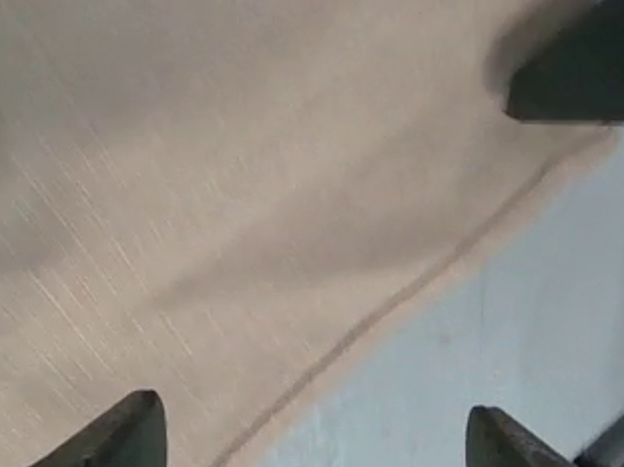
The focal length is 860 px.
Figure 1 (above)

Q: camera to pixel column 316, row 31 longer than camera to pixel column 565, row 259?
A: No.
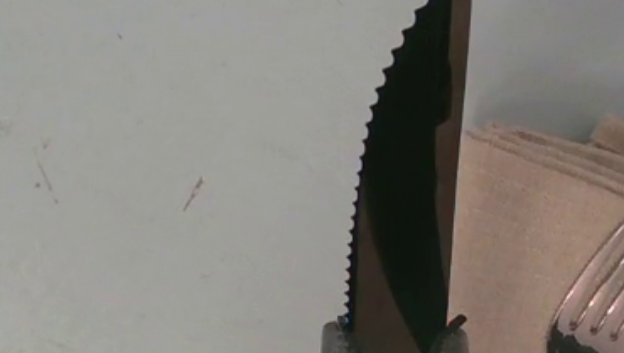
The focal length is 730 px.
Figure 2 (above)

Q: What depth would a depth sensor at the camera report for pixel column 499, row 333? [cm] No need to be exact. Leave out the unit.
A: 21
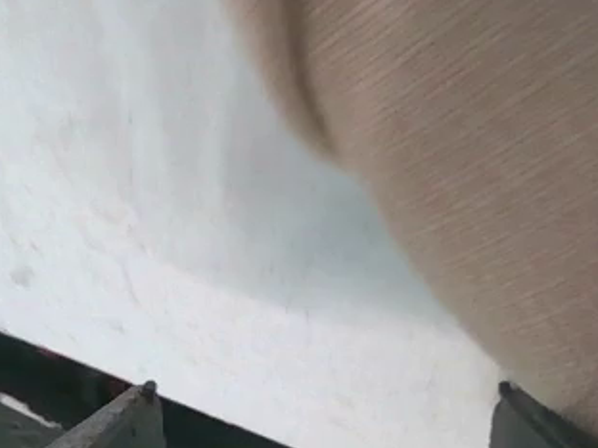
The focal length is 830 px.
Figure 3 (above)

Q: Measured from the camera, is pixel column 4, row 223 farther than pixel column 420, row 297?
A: Yes.
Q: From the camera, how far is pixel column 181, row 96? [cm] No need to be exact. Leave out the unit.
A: 15
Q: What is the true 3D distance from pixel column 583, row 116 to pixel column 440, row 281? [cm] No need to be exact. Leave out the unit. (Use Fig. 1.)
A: 6
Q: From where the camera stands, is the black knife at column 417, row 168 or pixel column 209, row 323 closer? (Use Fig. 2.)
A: black knife at column 417, row 168
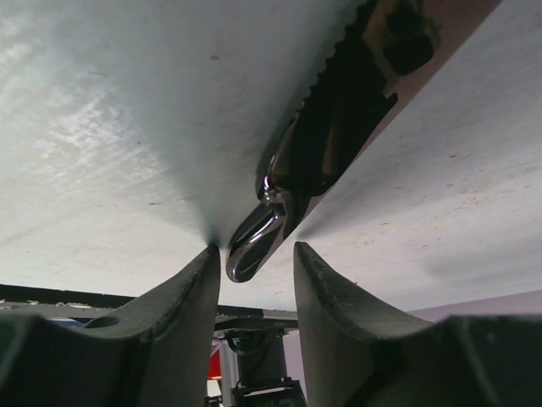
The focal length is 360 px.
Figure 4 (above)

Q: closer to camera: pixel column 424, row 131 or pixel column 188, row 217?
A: pixel column 424, row 131
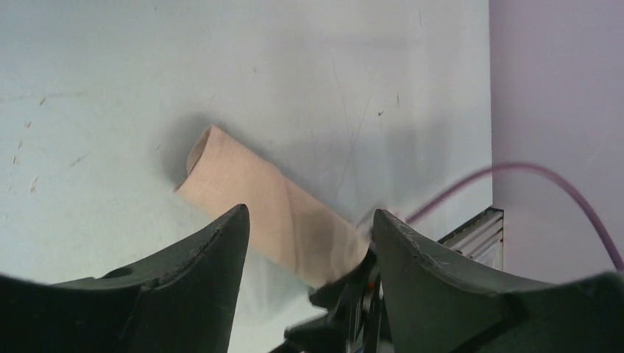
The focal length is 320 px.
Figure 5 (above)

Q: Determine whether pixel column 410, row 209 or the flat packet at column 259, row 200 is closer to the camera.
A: flat packet at column 259, row 200
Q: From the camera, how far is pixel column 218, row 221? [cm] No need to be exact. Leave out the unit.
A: 12
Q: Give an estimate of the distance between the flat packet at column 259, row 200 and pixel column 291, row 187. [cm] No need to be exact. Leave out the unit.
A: 4
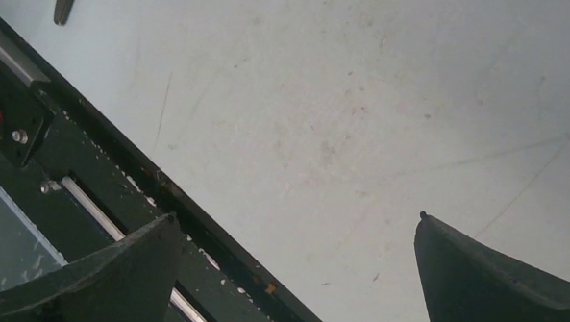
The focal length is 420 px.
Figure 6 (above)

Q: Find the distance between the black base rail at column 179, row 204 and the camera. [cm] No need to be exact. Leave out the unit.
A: 36
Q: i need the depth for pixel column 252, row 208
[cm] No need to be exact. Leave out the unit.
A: 33
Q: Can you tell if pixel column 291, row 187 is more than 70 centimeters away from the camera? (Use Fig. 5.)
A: No.
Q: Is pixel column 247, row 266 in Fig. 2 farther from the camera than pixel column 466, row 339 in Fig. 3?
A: Yes.
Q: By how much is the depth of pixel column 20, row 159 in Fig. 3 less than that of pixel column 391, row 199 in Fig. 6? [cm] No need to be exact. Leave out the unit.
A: 10
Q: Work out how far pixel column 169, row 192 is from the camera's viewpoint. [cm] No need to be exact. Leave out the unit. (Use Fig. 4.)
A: 10
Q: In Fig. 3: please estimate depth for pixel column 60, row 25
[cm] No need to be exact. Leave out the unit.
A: 15
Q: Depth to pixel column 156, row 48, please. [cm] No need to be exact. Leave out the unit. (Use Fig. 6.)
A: 35
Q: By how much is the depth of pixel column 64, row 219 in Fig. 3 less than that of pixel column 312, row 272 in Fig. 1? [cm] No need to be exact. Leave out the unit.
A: 4
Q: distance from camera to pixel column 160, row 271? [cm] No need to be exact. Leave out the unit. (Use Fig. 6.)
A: 13
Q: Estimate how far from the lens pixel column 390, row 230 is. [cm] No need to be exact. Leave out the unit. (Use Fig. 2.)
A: 12
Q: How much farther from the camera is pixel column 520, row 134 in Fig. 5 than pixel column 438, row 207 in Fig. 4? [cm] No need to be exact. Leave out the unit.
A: 55
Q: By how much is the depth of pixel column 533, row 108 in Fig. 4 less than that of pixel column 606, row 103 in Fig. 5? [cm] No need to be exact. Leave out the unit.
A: 49
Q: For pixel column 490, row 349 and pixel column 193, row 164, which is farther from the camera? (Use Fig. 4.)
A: pixel column 193, row 164
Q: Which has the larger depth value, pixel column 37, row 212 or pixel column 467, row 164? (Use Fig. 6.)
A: pixel column 37, row 212
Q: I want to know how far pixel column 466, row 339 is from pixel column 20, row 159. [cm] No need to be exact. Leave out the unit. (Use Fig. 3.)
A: 10
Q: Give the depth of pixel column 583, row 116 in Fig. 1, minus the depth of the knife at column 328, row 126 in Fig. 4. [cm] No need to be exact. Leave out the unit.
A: 17
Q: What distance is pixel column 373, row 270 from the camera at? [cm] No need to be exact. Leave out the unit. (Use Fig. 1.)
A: 24
